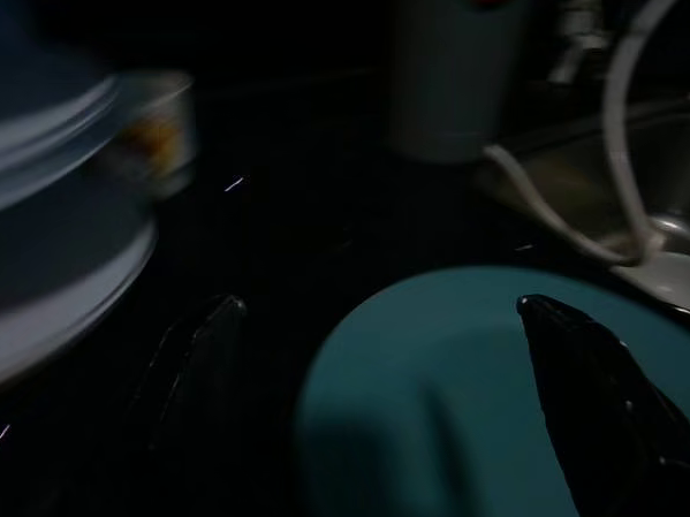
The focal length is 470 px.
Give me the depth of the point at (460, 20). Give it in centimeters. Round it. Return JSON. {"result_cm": 38}
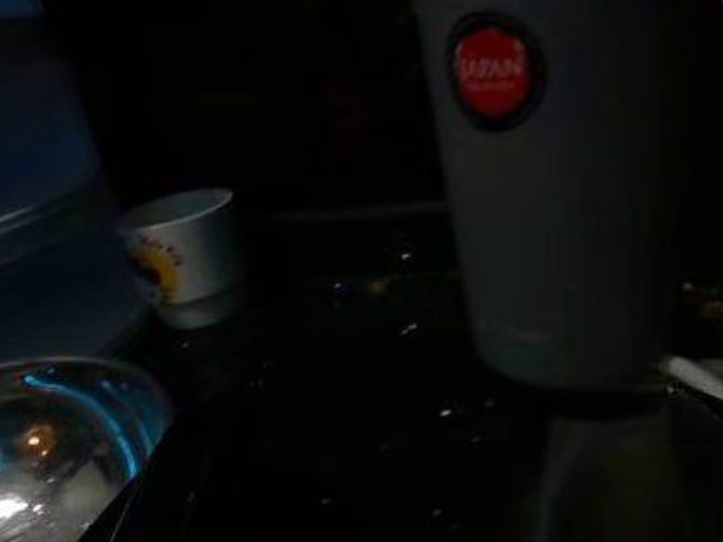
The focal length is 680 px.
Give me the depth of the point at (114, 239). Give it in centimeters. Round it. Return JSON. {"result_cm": 50}
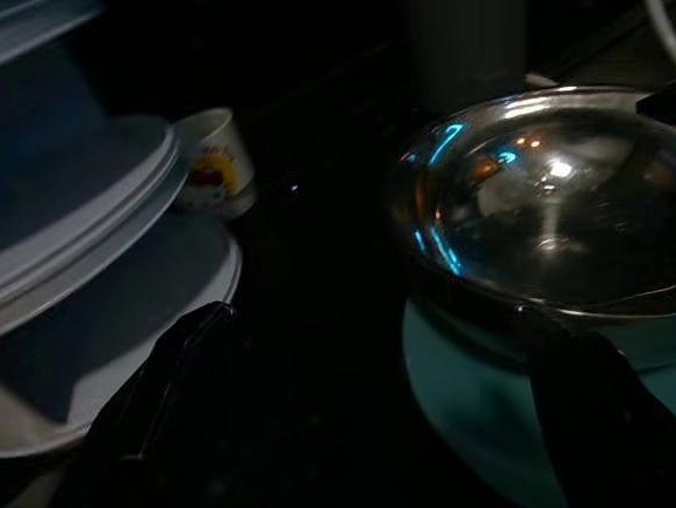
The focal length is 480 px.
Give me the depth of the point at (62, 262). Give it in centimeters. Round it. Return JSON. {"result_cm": 22}
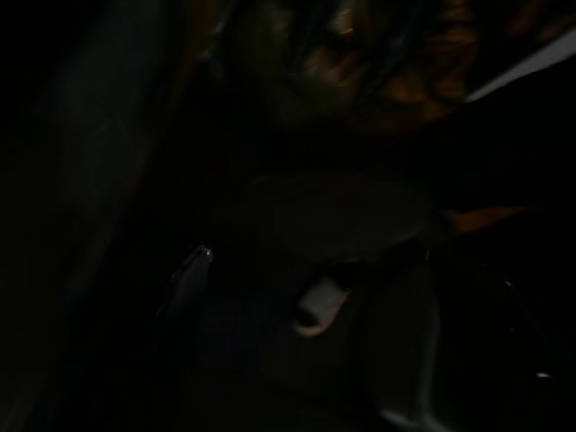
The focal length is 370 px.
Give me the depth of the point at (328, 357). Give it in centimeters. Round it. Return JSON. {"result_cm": 10}
